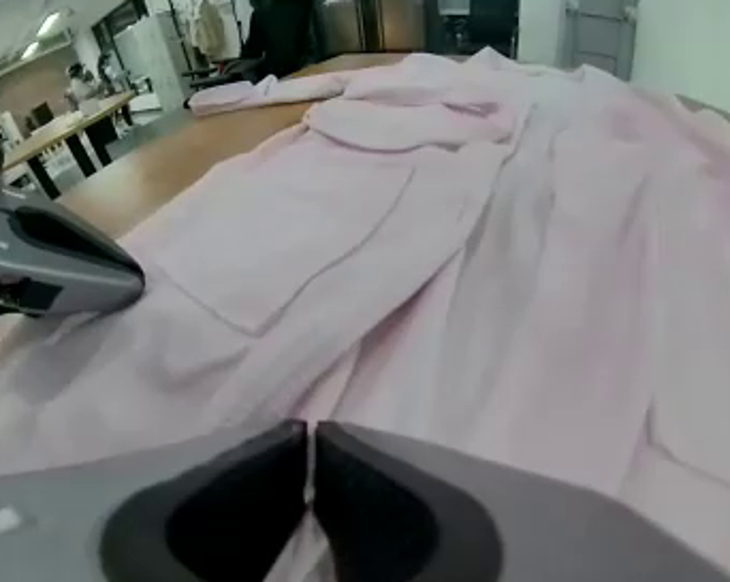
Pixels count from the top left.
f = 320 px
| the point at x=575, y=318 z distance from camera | 150 mm |
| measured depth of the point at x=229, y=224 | 228 mm |
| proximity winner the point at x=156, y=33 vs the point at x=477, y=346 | the point at x=477, y=346 |
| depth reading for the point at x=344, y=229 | 212 mm |
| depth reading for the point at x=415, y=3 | 2867 mm |
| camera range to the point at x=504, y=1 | 2395 mm |
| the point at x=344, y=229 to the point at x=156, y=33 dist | 6086 mm |
